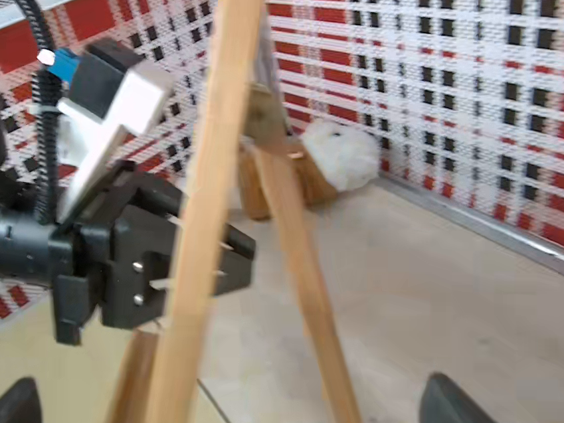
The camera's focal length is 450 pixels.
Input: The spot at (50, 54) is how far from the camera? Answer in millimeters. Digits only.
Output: 208
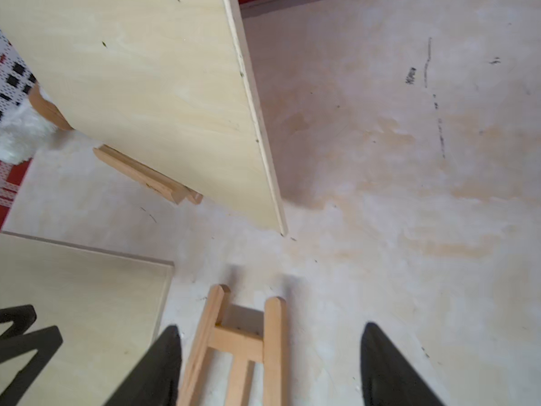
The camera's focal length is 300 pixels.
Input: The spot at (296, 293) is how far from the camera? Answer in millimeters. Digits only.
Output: 331
